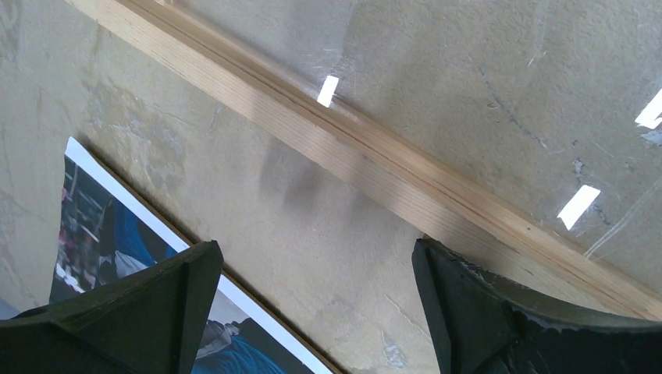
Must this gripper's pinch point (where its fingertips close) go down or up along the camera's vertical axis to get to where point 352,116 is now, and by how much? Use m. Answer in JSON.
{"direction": "up", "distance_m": 0.055}

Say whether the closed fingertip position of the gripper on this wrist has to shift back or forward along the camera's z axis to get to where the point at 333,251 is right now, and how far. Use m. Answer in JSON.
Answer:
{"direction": "forward", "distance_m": 0.026}

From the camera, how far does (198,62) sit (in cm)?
13.5

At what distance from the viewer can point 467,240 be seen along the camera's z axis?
0.122m

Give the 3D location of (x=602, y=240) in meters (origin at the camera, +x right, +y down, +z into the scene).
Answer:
(0.097, 0.018, 0.121)

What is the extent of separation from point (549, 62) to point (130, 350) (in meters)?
0.146

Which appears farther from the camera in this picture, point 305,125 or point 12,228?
point 12,228

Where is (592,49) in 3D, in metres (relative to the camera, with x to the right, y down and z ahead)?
(0.077, -0.042, 0.100)

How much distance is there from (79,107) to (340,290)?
7.70 inches

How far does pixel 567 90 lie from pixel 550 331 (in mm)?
82

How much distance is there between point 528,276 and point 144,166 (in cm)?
21.1

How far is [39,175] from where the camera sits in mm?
261

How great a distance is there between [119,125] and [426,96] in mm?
180

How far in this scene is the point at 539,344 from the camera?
2.52 inches

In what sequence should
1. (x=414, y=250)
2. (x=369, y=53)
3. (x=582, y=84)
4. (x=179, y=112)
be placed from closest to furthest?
(x=582, y=84) → (x=369, y=53) → (x=414, y=250) → (x=179, y=112)

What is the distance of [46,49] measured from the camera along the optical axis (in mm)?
196

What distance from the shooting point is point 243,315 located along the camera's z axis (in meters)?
0.223

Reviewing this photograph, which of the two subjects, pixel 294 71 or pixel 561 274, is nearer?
pixel 561 274

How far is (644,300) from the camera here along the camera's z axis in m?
0.122

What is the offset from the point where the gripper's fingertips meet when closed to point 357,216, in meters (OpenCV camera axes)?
(0.018, -0.012, 0.011)

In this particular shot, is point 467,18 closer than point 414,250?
Yes

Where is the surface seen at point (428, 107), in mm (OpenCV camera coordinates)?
(34, -31, 125)

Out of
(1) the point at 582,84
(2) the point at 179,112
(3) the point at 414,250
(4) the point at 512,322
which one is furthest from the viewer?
(2) the point at 179,112

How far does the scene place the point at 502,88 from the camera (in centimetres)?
11.3

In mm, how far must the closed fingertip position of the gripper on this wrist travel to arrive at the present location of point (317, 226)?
24

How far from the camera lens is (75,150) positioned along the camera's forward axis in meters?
0.216

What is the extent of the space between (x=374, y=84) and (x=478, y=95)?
0.126 ft
